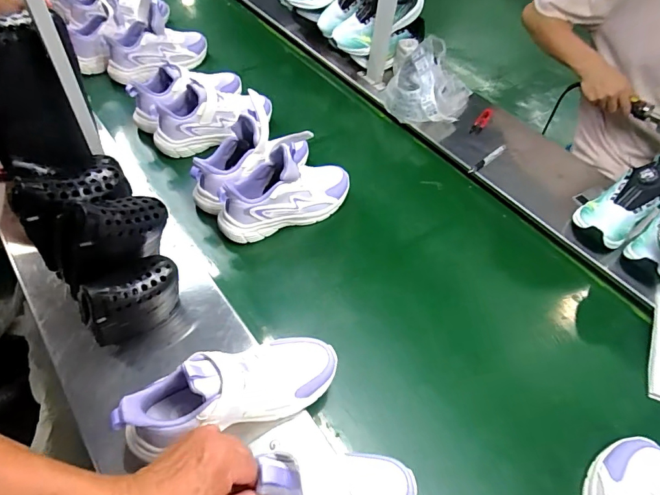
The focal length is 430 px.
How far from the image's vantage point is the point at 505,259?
2.526 feet

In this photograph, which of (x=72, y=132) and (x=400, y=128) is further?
(x=400, y=128)

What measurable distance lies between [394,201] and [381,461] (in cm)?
51.1

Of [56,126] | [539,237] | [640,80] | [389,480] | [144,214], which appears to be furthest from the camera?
[640,80]

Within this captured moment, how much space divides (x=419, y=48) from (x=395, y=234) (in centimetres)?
47.8

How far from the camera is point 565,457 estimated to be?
1.871ft

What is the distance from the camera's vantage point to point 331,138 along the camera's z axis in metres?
0.923

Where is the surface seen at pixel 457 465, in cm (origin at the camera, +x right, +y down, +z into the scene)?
(16.9, 29.0, 56.9)

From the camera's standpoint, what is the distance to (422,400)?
0.606 m

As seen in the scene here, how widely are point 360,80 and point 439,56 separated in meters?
0.202

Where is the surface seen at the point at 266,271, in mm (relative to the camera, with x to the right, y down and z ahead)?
(-108, 40, 731)

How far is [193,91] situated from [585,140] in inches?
40.57

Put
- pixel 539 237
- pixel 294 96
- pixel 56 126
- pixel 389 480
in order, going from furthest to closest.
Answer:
pixel 294 96, pixel 539 237, pixel 56 126, pixel 389 480

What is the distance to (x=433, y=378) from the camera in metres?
0.620

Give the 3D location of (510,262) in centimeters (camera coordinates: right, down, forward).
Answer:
(32.4, 2.6, 76.7)

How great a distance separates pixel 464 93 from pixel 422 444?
0.787 meters

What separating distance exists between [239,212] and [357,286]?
0.759ft

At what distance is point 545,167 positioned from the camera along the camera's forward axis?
1.079 metres

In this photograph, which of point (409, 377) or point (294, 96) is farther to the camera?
point (294, 96)

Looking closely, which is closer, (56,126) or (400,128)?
(56,126)

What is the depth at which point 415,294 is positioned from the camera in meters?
0.703

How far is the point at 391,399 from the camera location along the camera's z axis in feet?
1.989

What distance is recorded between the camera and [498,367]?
644mm
